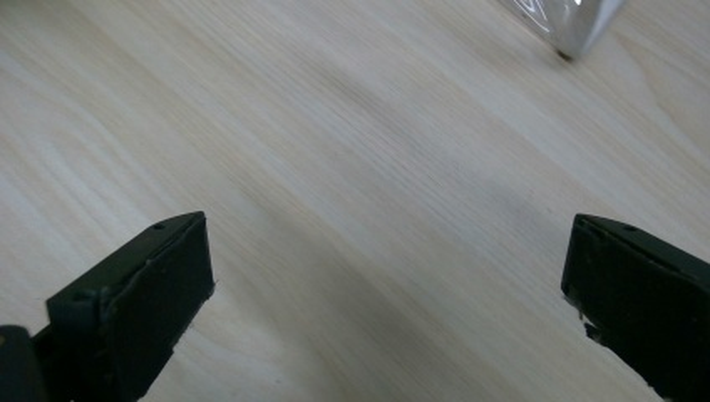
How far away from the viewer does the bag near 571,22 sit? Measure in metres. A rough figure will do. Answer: about 0.16 metres
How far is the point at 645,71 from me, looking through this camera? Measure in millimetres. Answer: about 162 millimetres
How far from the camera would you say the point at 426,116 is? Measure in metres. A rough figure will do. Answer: about 0.15 metres
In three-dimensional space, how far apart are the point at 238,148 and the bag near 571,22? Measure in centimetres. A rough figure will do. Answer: about 16 centimetres
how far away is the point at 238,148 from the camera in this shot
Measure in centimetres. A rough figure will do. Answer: about 15 centimetres
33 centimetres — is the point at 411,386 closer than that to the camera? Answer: yes
